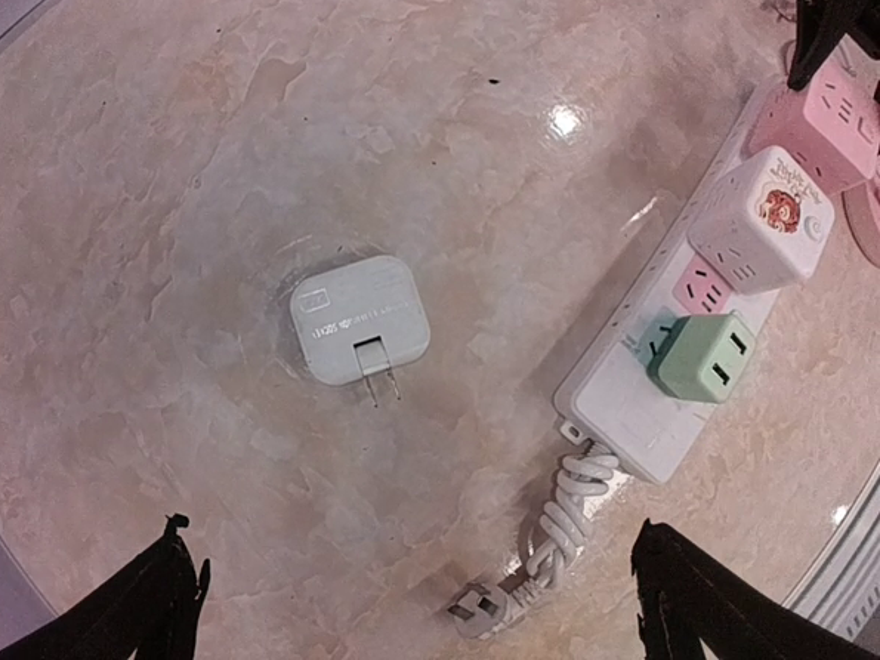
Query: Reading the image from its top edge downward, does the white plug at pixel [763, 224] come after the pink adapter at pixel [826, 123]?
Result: yes
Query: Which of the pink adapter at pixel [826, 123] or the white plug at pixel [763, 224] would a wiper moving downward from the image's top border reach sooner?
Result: the pink adapter
